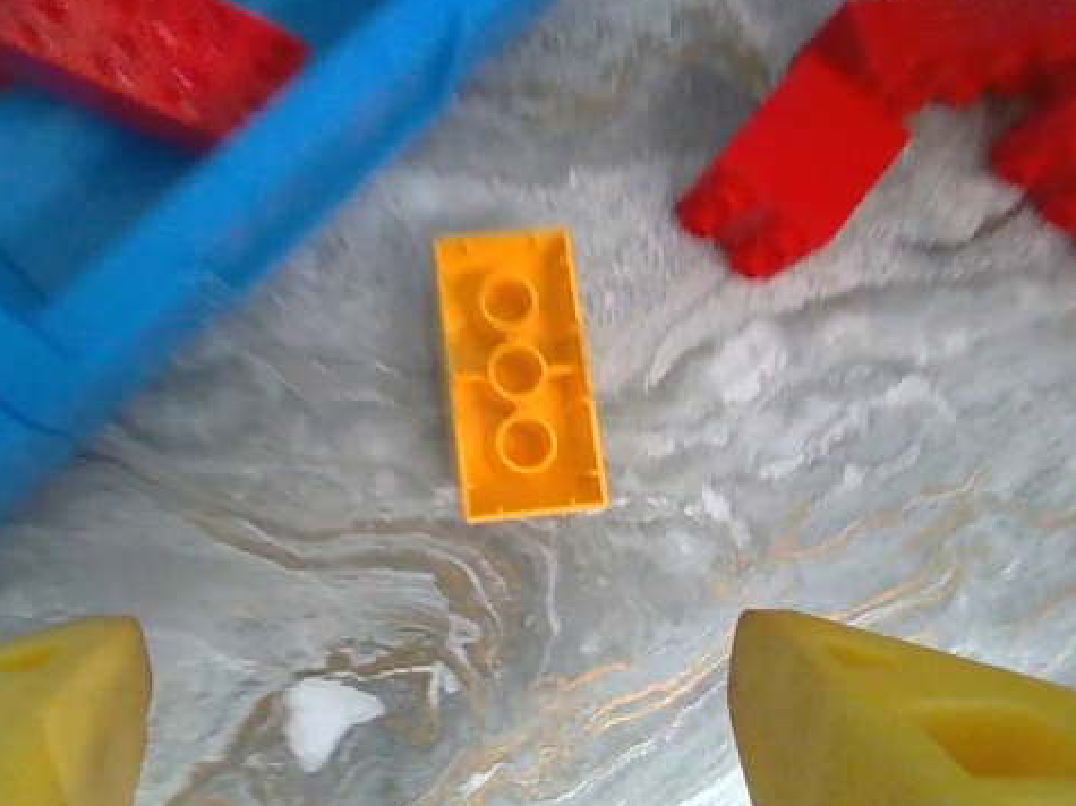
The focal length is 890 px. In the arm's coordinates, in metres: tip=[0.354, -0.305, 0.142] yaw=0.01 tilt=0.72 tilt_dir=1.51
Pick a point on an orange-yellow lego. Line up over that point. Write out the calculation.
Orange-yellow lego: pixel (519, 386)
Where the gripper would land: (403, 618)
Gap right in the picture ≈ 0.024 m
Gap up in the picture ≈ 0.050 m
Picture right, in the arm's axes = (cos(yaw), sin(yaw)) = (cos(0.01), sin(0.01)) = (1.000, 0.010)
Picture up, in the arm's axes = (-sin(yaw), cos(yaw)) = (-0.010, 1.000)
Move = gap right × picture right + gap up × picture up = 0.024 × (1.000, 0.010) + 0.050 × (-0.010, 1.000) = (0.024, 0.050) m
Goal = tip + move = (0.354, -0.305) + (0.024, 0.050) = (0.378, -0.255) m
Distance to move = √(0.024² + 0.050²) = 0.055 m
Lined up before moving (within 0.02 m)? 0.055 ≥ 0.02, so no
